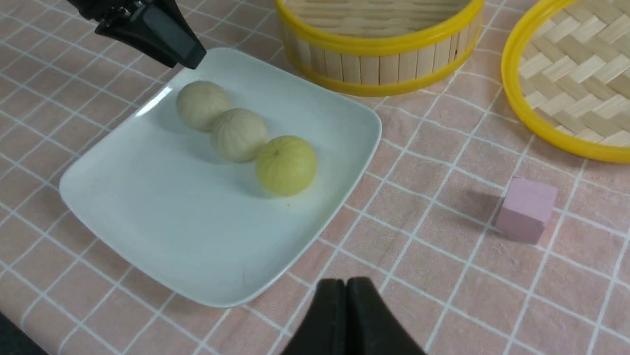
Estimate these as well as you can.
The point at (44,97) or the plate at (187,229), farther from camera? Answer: the point at (44,97)
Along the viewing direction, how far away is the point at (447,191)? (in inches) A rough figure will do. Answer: around 16 inches
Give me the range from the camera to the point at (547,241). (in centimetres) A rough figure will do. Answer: around 38 centimetres
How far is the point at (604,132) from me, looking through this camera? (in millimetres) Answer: around 416 millimetres
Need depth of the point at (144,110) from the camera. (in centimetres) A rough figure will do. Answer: around 50 centimetres
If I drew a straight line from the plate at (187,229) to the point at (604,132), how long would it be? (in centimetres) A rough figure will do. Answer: around 37 centimetres
